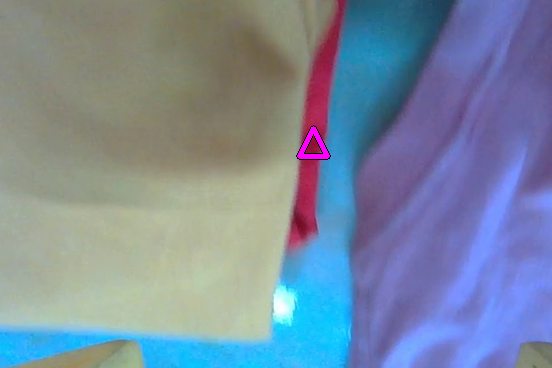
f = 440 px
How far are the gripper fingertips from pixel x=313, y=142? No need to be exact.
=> Distance is 8 centimetres.
